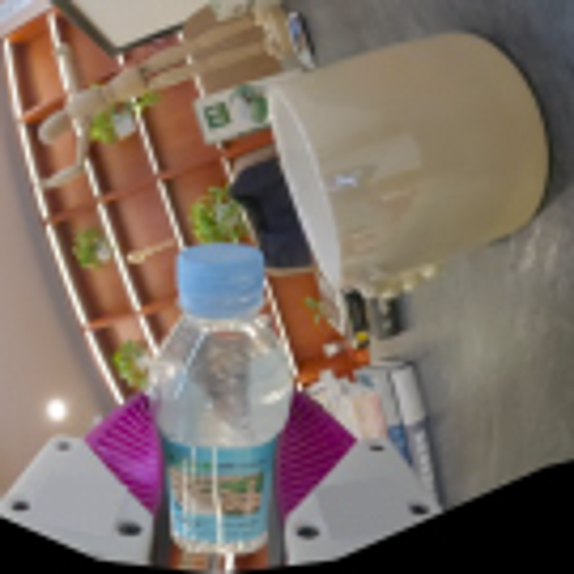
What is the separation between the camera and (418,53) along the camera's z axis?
100 mm

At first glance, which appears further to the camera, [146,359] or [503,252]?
[146,359]

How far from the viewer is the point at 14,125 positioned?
1952 millimetres

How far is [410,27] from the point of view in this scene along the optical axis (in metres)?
0.146

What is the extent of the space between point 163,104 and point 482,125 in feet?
8.341

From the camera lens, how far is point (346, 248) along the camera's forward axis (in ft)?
0.348

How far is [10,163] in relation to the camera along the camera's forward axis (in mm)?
2001

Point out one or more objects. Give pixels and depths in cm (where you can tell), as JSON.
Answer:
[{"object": "large cream cylindrical container", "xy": [410, 138], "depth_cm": 9.5}, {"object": "clear plastic water bottle", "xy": [227, 410]}]

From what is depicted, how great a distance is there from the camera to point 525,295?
144 millimetres

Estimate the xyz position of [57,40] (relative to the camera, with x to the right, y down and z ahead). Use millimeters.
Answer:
(-1596, -1757, 1844)

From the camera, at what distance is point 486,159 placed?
0.321ft

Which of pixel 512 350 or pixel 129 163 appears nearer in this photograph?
pixel 512 350

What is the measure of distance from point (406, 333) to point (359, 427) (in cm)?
12.0

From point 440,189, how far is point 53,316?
2.700m

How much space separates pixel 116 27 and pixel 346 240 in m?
1.286

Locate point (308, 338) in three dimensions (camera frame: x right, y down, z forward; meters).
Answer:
(0.166, 0.382, 2.768)

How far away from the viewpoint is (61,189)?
222.7 cm

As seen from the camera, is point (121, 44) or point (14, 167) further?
point (14, 167)
